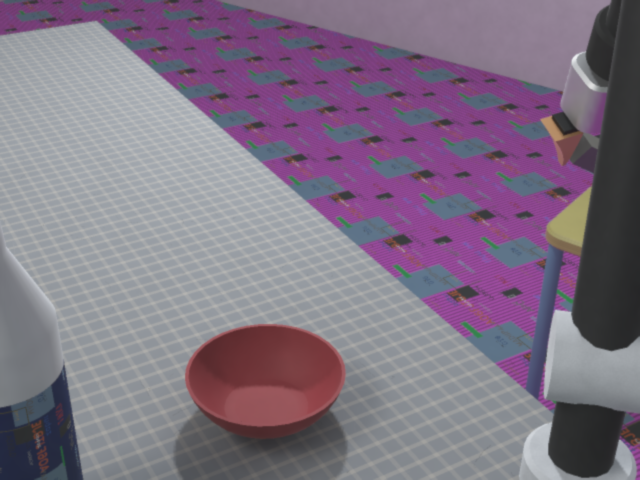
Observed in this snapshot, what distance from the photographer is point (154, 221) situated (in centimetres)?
106.2

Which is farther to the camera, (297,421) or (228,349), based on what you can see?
(228,349)

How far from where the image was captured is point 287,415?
78.1 cm

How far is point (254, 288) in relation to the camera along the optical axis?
949 mm

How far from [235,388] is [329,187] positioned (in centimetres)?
198.3

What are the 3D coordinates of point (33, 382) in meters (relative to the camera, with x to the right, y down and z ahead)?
(-0.175, 0.087, 0.573)

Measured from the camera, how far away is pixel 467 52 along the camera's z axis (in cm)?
362.0

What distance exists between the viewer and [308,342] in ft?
2.682

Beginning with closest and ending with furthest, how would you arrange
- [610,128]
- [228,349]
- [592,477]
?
[610,128] < [592,477] < [228,349]

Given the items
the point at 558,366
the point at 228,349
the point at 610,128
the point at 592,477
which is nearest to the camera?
the point at 610,128

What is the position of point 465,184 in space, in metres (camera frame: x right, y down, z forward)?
(0.434, -0.166, 2.795)

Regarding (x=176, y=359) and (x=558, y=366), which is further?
(x=176, y=359)

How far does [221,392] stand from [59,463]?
0.203 metres

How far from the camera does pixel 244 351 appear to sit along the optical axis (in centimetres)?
82.3

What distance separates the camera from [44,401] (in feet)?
1.921

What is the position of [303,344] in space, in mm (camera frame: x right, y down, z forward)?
(-14, 91, 820)

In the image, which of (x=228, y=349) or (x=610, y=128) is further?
(x=228, y=349)

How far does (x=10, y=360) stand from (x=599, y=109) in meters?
0.524

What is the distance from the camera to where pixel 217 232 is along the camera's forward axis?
3.422 feet

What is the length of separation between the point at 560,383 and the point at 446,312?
5.264 ft

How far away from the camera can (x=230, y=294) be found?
3.081 feet

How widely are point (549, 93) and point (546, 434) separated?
2.859 meters

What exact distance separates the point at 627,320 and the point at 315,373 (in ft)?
0.941
